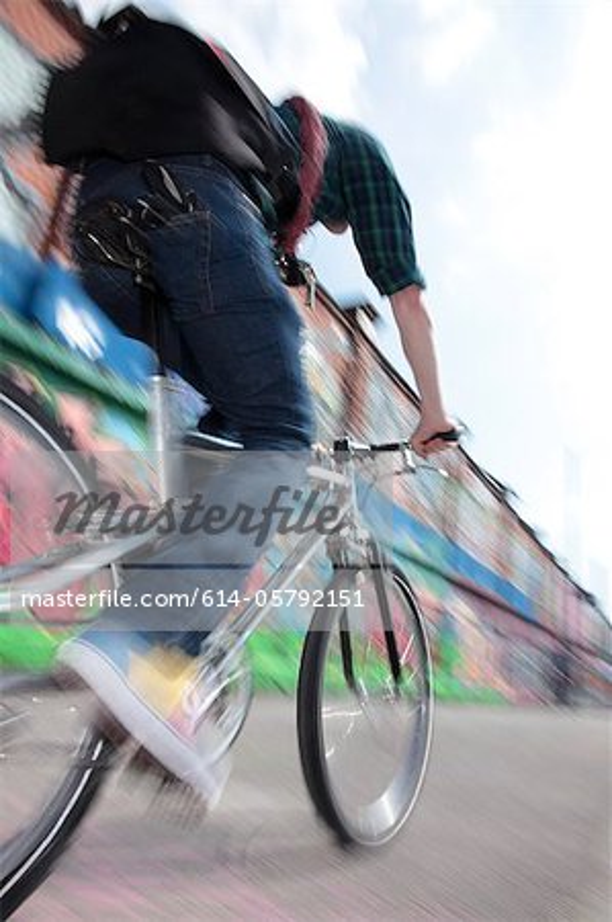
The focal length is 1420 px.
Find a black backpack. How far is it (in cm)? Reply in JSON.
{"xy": [166, 107], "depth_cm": 255.4}
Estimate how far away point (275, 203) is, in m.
2.799
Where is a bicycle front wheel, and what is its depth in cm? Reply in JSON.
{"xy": [365, 705], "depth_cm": 325.4}
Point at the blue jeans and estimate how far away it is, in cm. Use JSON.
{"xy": [220, 365], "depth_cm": 265.4}
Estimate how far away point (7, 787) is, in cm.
249.5
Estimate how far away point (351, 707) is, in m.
3.225
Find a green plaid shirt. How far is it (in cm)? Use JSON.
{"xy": [367, 203], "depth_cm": 288.4}
